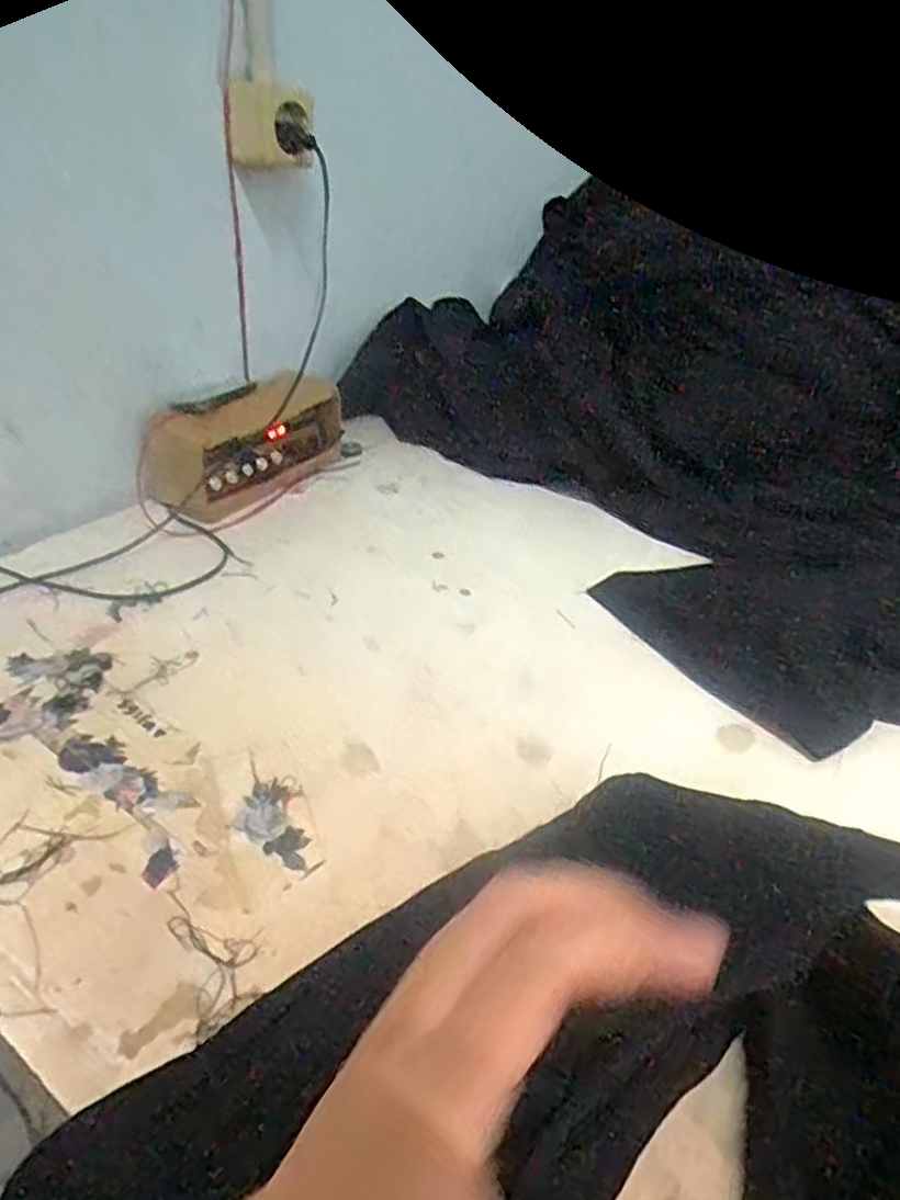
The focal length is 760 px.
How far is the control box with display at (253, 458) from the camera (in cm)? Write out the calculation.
Opposite edges: (140, 480), (342, 422)
Actual size ≈ 19.6 cm
Size in the image = √((342 - 140)² + (480 - 422)²) = 210 px
Distance from the camera = focal length × actual size / size in the image = 760 × 19.6 / 210 = 70.9 cm
